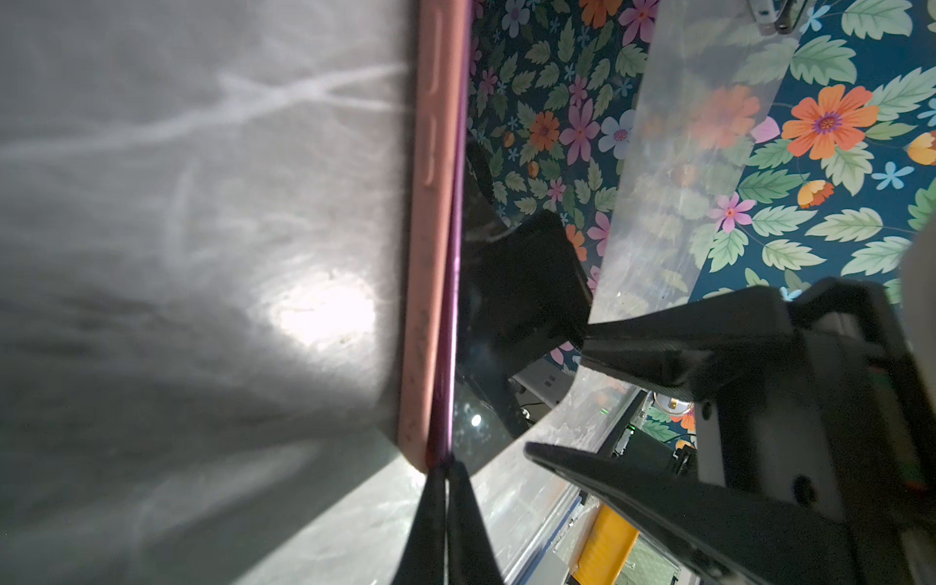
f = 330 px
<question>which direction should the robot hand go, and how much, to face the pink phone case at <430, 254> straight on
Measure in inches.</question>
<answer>left by 0.1 in / up by 2.5 in</answer>
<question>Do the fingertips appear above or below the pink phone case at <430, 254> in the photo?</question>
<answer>below</answer>
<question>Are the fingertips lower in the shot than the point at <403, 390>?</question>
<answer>yes</answer>
